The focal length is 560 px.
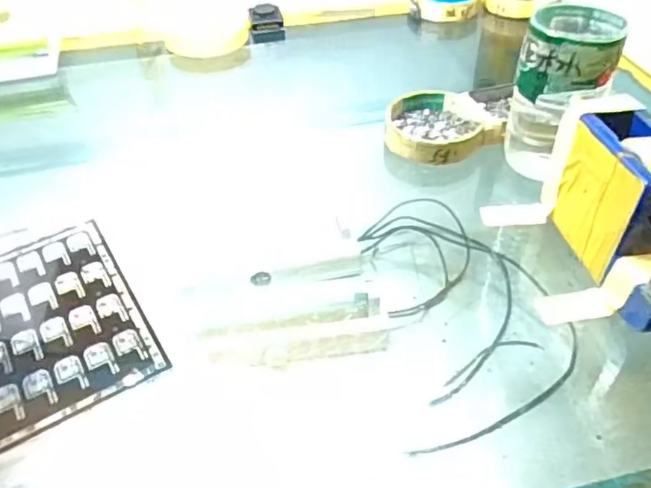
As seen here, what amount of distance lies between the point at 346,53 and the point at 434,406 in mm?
473

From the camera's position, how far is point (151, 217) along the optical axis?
37.93 inches

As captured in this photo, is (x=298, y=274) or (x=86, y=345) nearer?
(x=86, y=345)

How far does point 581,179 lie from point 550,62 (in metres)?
0.083

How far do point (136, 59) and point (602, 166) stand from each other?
59.1cm

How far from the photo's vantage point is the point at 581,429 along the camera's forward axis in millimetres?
469

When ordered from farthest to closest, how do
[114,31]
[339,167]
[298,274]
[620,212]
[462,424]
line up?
[339,167], [114,31], [298,274], [462,424], [620,212]

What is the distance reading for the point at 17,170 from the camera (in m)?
0.838

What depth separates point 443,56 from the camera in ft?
2.486

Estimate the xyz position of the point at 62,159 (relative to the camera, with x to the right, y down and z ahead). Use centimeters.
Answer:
(-39.4, -12.7, 84.6)

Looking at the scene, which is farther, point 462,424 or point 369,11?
point 369,11

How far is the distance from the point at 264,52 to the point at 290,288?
1.103ft

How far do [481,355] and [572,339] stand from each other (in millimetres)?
86

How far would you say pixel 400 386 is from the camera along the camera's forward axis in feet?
1.701

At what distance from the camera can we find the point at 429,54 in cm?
76.0

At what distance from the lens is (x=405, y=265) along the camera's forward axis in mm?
616

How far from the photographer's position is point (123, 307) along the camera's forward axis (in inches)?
13.74

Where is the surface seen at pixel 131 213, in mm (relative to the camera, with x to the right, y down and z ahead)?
(-329, -51, 959)

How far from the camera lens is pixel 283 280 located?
1.914 ft

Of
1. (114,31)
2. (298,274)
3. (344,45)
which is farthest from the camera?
(344,45)

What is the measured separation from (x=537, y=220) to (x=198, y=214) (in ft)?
2.153

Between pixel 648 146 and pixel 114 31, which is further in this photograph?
pixel 114 31

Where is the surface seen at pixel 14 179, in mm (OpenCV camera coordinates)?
(-469, -97, 854)
